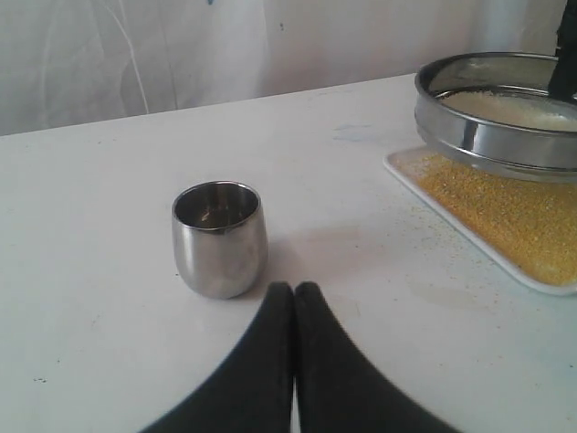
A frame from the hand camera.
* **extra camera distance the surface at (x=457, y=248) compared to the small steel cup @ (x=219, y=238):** 92 millimeters
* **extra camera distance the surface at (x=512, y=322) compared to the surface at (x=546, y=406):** 58 millimeters
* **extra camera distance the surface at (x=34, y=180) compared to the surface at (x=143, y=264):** 131 millimeters
